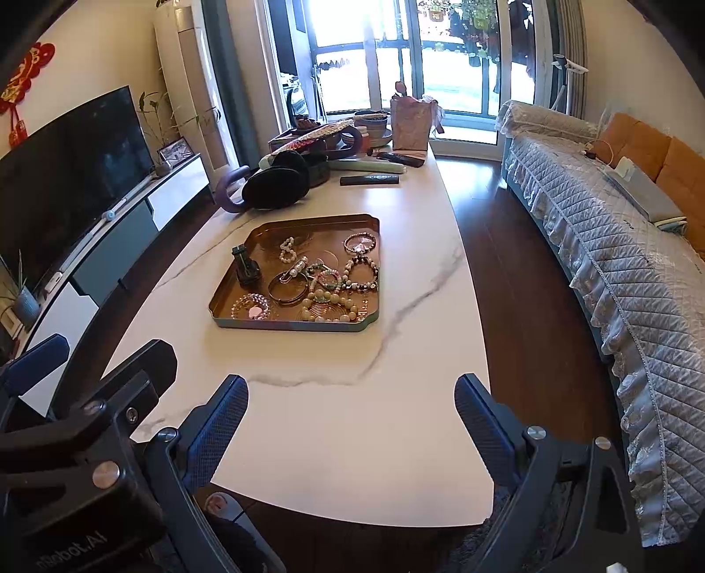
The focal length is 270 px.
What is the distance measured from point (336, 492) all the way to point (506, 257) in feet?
3.55

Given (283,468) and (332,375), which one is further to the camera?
(332,375)

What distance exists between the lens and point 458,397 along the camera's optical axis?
105 mm

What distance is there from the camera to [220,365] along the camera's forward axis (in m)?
0.32

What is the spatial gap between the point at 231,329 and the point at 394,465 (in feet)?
0.91

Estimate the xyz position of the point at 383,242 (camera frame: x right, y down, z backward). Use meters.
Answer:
(0.055, -0.099, -0.456)

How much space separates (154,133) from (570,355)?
7.705 feet

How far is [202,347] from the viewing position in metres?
0.34

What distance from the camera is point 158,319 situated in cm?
39.0

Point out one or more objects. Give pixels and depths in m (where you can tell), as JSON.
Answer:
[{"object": "copper tray", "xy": [317, 221], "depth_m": 0.507}, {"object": "dark bangle", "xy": [289, 289]}, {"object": "white marble table", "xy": [353, 423], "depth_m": 0.258}]

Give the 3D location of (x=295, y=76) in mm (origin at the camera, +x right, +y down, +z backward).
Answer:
(-578, -2353, -2088)

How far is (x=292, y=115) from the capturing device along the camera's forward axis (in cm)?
216.6

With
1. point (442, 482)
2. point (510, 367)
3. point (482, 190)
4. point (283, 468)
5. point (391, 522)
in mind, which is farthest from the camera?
point (482, 190)

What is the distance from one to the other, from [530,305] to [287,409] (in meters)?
0.89

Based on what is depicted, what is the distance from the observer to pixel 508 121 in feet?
3.56

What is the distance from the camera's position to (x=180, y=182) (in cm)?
130.2

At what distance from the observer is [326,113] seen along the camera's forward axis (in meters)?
2.97

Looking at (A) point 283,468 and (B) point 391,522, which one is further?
(A) point 283,468
